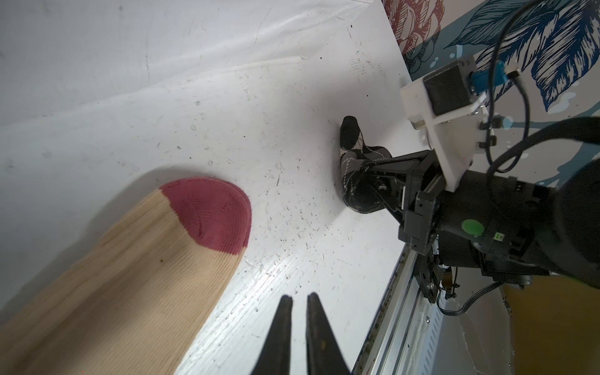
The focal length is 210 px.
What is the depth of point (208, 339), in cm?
14.9
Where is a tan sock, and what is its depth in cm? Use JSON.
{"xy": [130, 276], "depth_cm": 12.1}
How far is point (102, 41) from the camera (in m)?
0.091
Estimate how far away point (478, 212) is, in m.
0.167
